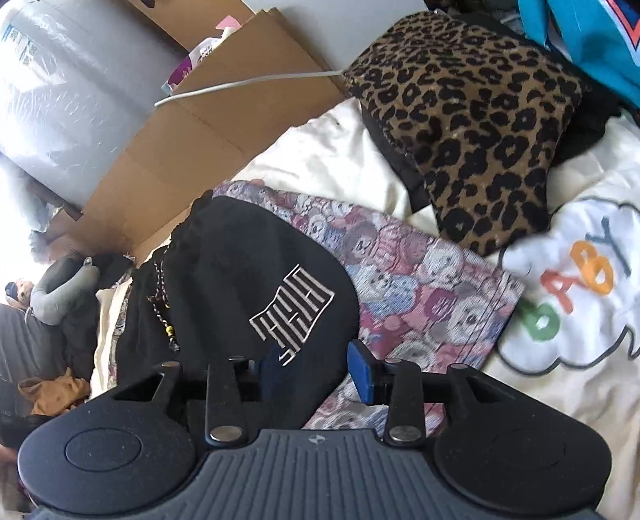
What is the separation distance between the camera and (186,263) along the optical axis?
455 mm

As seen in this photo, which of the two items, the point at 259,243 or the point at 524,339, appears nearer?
the point at 524,339

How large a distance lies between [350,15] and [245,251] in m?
0.390

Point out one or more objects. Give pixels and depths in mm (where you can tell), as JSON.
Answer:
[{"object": "white cloth printed BABY", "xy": [579, 282], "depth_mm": 160}, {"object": "teal garment", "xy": [587, 33]}, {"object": "shorts", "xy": [239, 262], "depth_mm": 382}, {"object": "leopard-print cushion", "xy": [477, 118], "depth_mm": 210}]

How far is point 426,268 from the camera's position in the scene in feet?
0.741

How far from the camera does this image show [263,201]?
0.385 m

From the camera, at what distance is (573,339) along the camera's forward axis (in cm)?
14.4

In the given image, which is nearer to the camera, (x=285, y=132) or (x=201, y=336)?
(x=201, y=336)

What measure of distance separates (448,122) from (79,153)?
789mm

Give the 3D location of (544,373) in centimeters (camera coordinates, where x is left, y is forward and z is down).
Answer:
(-14.6, 14.7, 7.2)

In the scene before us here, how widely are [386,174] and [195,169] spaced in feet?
1.492

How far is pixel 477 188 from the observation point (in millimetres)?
220

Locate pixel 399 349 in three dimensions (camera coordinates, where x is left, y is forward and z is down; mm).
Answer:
(-58, 209, 65)

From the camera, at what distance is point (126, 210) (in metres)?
0.691

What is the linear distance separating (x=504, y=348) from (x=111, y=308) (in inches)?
31.63

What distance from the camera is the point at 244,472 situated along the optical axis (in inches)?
1.71

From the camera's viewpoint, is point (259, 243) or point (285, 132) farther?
point (285, 132)

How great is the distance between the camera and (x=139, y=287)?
54.2 centimetres
